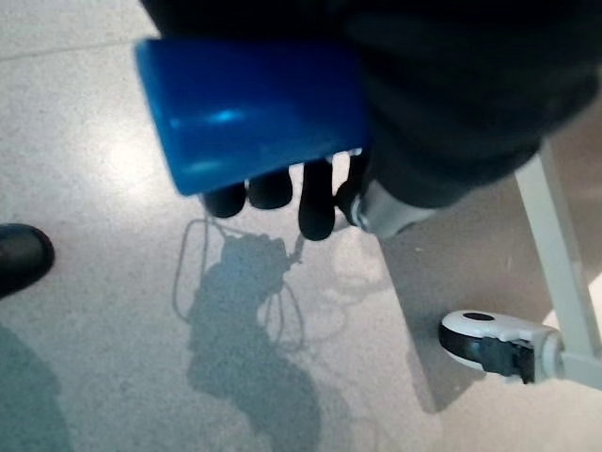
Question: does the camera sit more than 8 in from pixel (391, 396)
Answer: Yes.

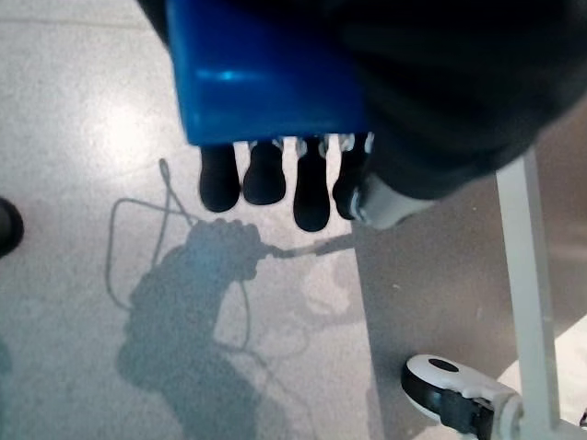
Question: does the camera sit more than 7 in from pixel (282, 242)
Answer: Yes.

